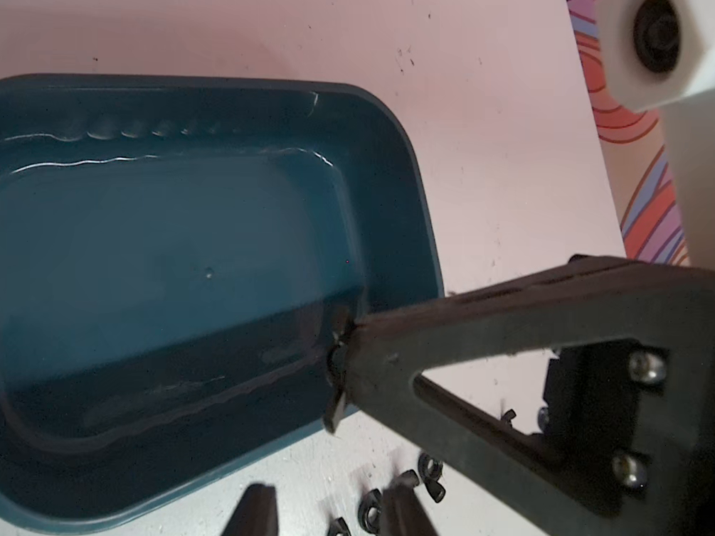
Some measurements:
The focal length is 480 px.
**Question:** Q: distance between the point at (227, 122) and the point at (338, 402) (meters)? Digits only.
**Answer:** 0.175

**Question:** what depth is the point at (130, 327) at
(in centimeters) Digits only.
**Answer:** 24.2

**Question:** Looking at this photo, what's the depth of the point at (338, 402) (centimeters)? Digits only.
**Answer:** 13.0

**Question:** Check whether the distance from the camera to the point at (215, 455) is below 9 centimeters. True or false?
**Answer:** False.

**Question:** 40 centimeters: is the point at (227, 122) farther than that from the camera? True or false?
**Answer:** False.

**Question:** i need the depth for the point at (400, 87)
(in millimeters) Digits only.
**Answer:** 391

